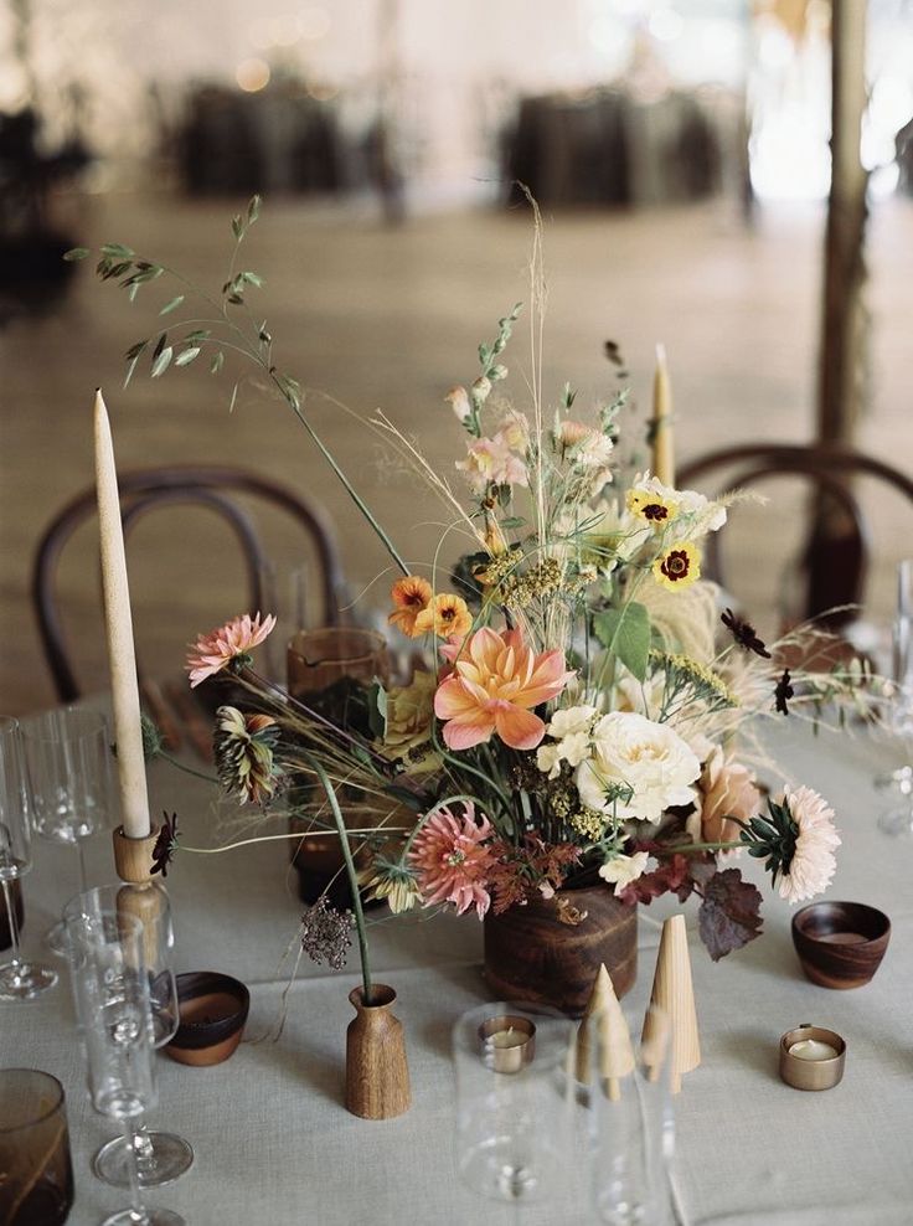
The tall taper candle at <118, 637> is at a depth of 4.9ft.
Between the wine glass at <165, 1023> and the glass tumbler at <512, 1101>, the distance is 0.8ft.
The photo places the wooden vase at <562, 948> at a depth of 5.0ft.
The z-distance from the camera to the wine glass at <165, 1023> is 4.6ft.
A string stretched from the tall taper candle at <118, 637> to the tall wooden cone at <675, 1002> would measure 1.4ft.
